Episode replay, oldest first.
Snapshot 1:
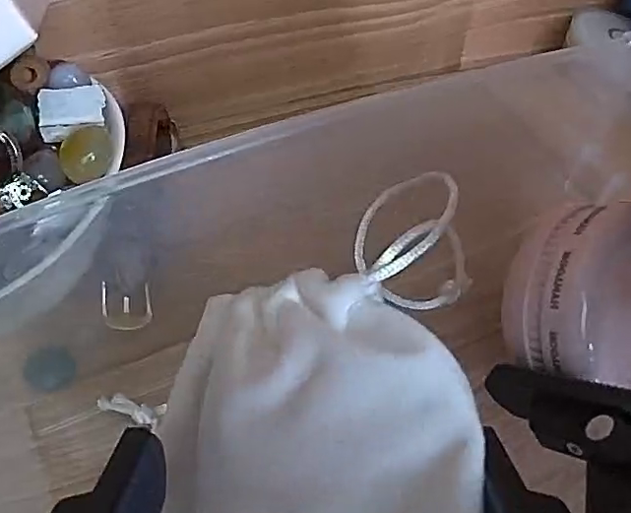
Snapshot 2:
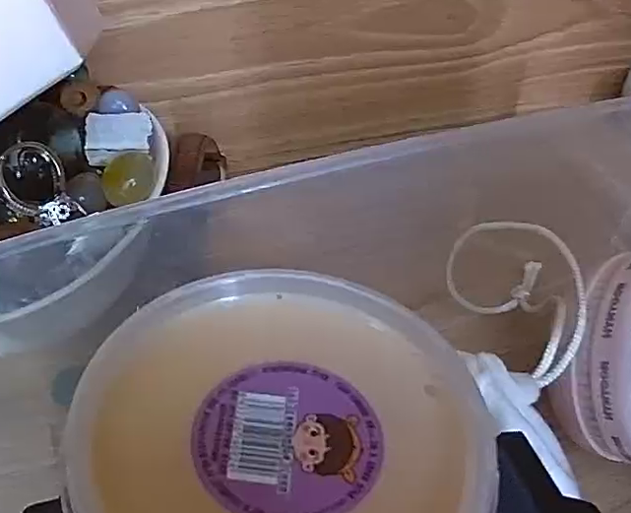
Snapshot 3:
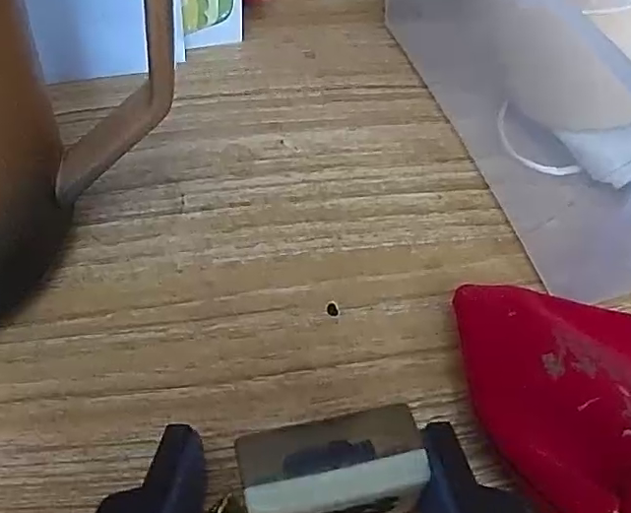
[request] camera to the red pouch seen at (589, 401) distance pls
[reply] It's 0.114 m away.
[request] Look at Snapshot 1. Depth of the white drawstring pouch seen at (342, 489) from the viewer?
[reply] It's about 0.101 m away.
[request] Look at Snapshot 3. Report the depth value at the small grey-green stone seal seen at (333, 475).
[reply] It's roughly 0.099 m from the lens.
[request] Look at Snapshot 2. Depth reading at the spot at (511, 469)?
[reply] 0.093 m.
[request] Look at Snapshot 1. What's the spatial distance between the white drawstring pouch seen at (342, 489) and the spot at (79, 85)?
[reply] Somewhere around 0.145 m.
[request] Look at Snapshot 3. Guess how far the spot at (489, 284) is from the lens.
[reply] About 0.160 m from the camera.
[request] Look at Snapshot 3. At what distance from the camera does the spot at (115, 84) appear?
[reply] I'd estimate 0.213 m.
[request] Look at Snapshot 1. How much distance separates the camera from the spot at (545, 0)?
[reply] Depth: 0.287 m.
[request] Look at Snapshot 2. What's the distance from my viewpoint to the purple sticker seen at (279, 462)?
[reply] Depth: 0.083 m.
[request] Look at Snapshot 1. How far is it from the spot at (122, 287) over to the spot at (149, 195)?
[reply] Roughly 0.040 m in a straight line.
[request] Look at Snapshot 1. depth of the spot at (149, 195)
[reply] Approximately 0.138 m.
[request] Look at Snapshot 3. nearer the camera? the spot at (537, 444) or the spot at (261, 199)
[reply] The spot at (537, 444).
